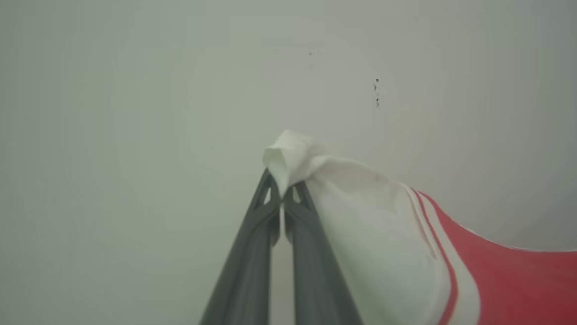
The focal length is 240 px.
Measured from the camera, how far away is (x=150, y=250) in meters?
0.32

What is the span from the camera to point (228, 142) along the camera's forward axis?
321 mm

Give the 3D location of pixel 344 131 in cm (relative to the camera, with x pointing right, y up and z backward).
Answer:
(7.4, 4.2, -32.0)

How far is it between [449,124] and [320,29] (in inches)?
9.25

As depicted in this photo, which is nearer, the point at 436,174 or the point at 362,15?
the point at 436,174

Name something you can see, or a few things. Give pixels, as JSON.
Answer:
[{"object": "garment", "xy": [520, 291]}]

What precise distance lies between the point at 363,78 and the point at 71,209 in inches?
17.02

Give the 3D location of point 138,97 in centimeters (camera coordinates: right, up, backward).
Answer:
(-22.5, 9.8, -35.7)

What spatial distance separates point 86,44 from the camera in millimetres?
372

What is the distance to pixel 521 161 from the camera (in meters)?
0.33

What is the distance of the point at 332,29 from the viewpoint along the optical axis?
1.190 ft

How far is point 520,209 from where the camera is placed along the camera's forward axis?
32.7 centimetres

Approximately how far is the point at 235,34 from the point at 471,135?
39.0cm

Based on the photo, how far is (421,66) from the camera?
0.32 meters

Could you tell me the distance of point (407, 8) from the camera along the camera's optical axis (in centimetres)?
36.6

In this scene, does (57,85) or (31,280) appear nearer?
(31,280)

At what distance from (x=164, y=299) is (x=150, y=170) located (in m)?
0.17
